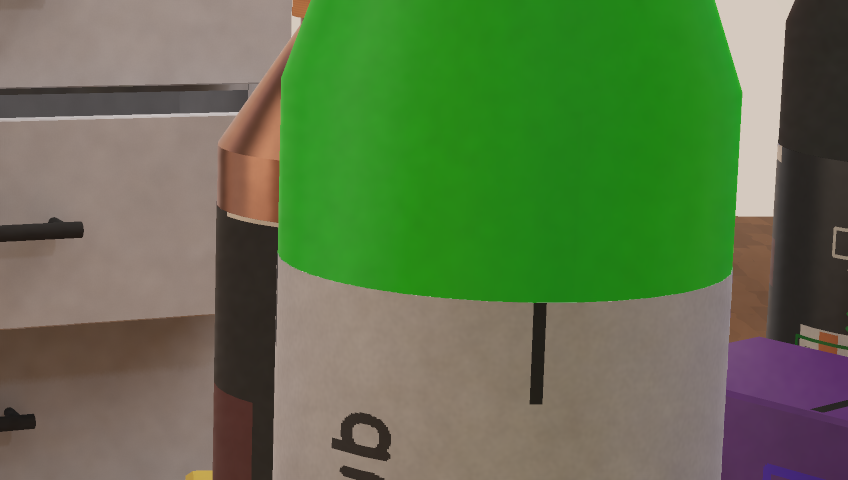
(1) Next, the distance between the spot at x=352, y=390 and the spot at x=770, y=371. Use m.
Solution: 0.105
(2) So how much further back is the spot at x=770, y=371 than the spot at x=626, y=375, then, in m?
Solution: 0.087
(3) Which is the closer of the two, the spot at x=684, y=442 or the spot at x=150, y=313?
Solution: spot at x=684, y=442
(4) Based on this photo, what's the distance between the spot at x=150, y=313 and the spot at x=653, y=415, in m?
Solution: 1.243
(5) what is distance between the spot at x=626, y=375 and the spot at x=639, y=93
Use m.
Solution: 0.034
(6) Please report the distance between the lens and the spot at x=639, y=93. Use m.
Solution: 0.253
